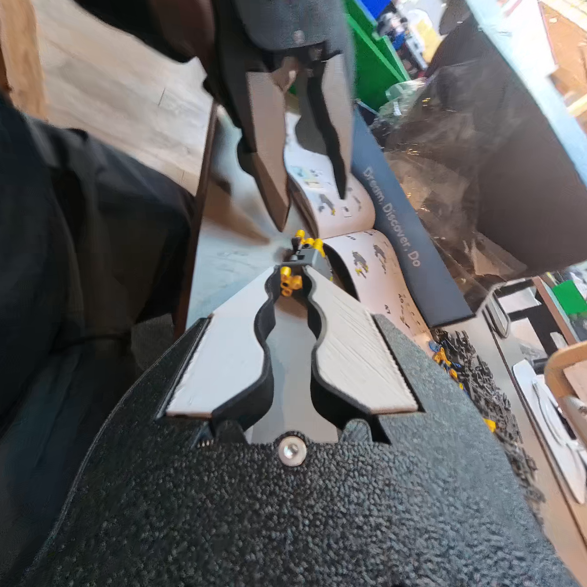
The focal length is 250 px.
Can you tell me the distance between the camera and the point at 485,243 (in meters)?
0.379

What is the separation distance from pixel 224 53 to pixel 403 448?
7.63 inches

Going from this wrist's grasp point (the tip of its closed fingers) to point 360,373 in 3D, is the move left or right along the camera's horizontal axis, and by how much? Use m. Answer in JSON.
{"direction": "right", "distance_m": 0.020}

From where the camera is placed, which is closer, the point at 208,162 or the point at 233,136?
the point at 208,162

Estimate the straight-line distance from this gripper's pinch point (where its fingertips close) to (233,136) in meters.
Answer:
0.174

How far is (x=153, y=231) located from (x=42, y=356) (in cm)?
15.2

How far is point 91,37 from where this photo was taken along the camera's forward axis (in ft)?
3.484

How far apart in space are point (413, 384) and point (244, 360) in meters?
0.050

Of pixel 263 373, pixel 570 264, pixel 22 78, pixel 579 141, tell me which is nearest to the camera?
pixel 263 373

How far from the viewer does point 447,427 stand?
60 mm

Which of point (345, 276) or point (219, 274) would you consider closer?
point (219, 274)

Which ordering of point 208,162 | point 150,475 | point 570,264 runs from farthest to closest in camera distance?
1. point 570,264
2. point 208,162
3. point 150,475

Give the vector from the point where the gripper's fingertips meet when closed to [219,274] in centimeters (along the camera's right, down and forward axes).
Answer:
(-5.1, 0.1, 1.7)

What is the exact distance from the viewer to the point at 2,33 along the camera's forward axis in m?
0.515

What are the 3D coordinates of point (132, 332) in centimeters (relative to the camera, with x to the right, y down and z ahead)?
(-17.6, 4.2, 26.9)

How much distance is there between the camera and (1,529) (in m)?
0.130

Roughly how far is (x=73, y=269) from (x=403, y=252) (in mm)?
351

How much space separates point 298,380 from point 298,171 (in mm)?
216

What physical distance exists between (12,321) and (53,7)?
5.537 ft

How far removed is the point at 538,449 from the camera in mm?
399

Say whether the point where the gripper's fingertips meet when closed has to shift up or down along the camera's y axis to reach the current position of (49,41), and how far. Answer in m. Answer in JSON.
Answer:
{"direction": "up", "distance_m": 0.939}

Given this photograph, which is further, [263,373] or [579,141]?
[579,141]

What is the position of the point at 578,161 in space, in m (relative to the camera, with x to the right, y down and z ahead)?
(0.257, -0.119, 0.222)

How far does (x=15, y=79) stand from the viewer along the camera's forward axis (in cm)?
59.3

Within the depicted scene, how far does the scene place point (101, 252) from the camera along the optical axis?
22.2 cm

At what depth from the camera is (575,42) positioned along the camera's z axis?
4367 millimetres

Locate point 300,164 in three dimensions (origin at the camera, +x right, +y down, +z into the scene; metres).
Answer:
(0.008, -0.147, 0.280)
